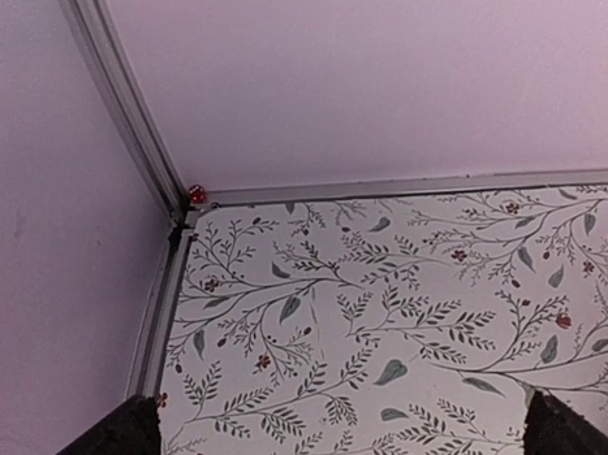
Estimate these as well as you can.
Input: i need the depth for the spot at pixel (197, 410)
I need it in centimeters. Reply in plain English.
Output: 37.8 centimetres from the camera.
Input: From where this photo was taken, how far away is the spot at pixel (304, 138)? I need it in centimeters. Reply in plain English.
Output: It's 49.3 centimetres away.
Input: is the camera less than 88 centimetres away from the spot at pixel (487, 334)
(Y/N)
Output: Y.
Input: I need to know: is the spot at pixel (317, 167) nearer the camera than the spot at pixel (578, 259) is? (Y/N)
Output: N.
